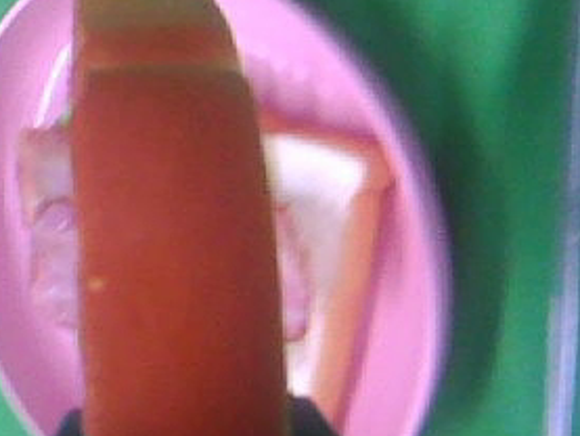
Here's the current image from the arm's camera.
### So how far away from us is pixel 250,353 in this picture?
9.0cm

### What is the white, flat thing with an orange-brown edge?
A slice of bread

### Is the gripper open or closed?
It appears to be closed around a thick orange-brown object, with its jaws held apart by it.

### How far is pixel 250,141 from where the picture was taken?
9.3cm

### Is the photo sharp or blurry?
Blurry

### What's the camera's distance to pixel 126,114?
9.0cm

